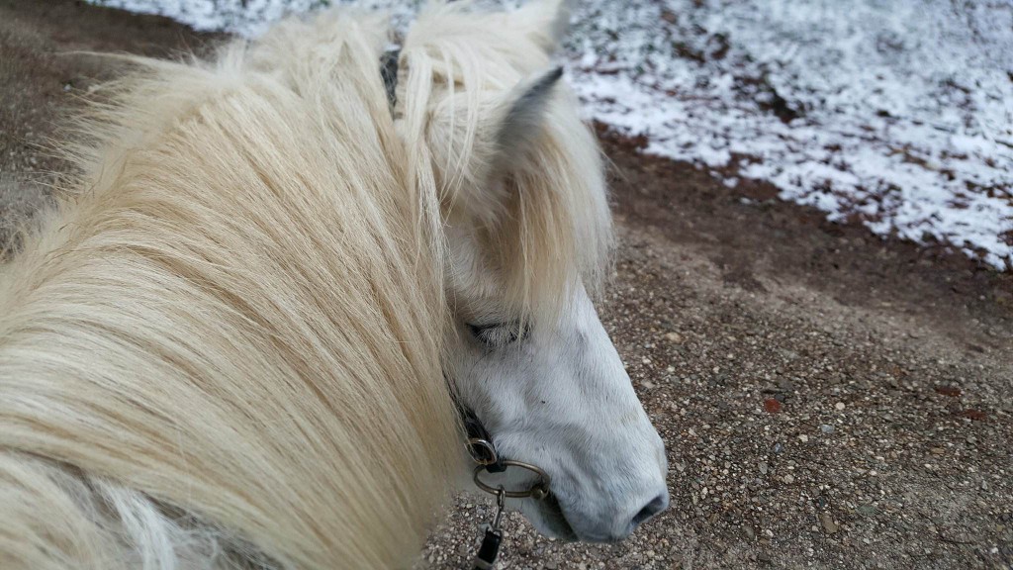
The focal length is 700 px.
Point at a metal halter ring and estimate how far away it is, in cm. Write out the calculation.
Position in the image: (529, 492)
Edges: (472, 477), (548, 485)
Apparent size = sqrt((548 - 472)^2 + (485 - 477)^2) = 76 px
Physical size: about 7.0 cm
Distance from the camera = focal length * physical size / apparent size = 700 * 7.0 / 76 = 64.5 cm
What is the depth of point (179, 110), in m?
0.549
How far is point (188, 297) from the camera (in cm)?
46.7
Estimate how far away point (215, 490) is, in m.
0.441
